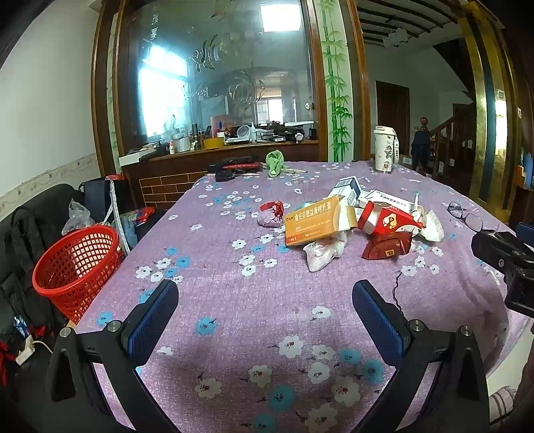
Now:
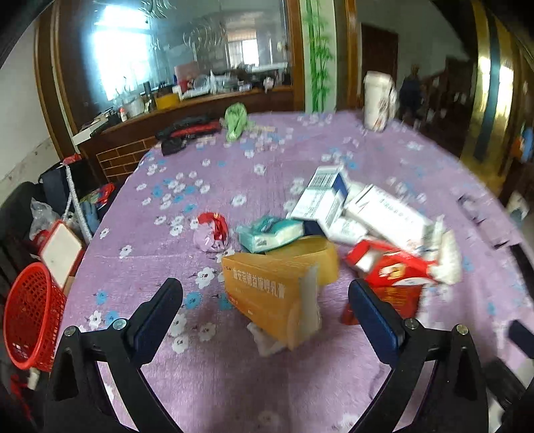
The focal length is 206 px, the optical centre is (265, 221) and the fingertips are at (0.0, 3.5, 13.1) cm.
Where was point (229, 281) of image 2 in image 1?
[290, 227]
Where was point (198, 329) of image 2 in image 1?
[263, 262]
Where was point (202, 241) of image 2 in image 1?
[265, 217]
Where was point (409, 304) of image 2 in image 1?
[403, 245]
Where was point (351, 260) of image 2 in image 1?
[364, 218]
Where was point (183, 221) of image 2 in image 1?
[245, 213]
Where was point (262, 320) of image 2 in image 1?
[316, 230]
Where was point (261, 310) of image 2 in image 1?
[315, 226]
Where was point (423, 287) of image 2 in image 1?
[412, 234]
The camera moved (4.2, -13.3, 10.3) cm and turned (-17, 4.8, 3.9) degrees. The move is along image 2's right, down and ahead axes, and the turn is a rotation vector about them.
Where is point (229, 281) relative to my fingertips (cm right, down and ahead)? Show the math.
Same point in image 1: (290, 227)
Lens distortion: small
With the camera's turn undone = (290, 227) rotated by (17, -4.8, -3.9) degrees = (271, 164)
Shift in y = 164 − 281 = -117 px
Pixels from centre = 164 − 221 = -57 px
Depth = (focal length × move down − pixels from centre × move ahead) ÷ shift = (206 × (-13.3) − (-57) × 10.3) ÷ (-117) = (-2739.8 − (-587.1)) ÷ (-117) = -2152.7 ÷ (-117) = 18.4 cm
Right of the camera ≈ -3.4 cm
Down from the camera ≈ 5.6 cm
Offset = (right, down, depth) − fingertips = (-3.4, 5.6, 18.4) − (0.0, 3.5, 13.1) = (-3.4, 2.1, 5.3) cm
Is that point where the fingertips would close? no
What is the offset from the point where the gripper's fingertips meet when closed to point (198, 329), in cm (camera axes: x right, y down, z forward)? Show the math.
Same point in image 1: (263, 262)
Lens distortion: too large to triangulate
Depth by eye ≈ 17.5 cm
Right of the camera ≈ -6.7 cm
Down from the camera ≈ 10.7 cm
Offset = (right, down, depth) − fingertips = (-6.7, 10.7, 17.5) − (0.0, 3.5, 13.1) = (-6.7, 7.2, 4.4) cm
Is that point where the fingertips would close? no
